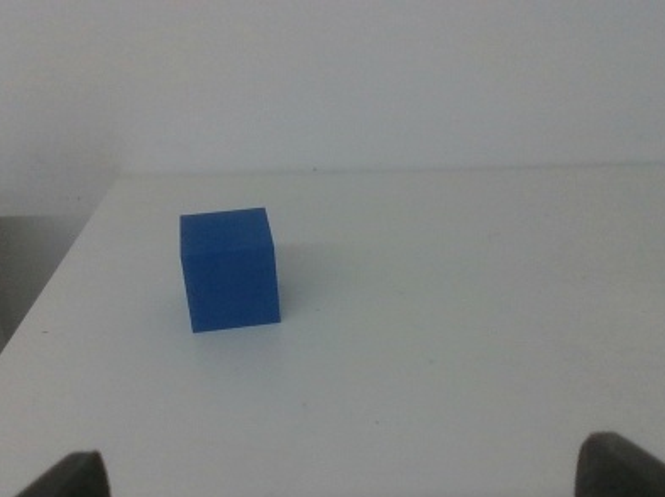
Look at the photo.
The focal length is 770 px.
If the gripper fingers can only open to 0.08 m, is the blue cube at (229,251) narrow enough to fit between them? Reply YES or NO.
YES
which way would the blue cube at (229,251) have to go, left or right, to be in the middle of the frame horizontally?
right
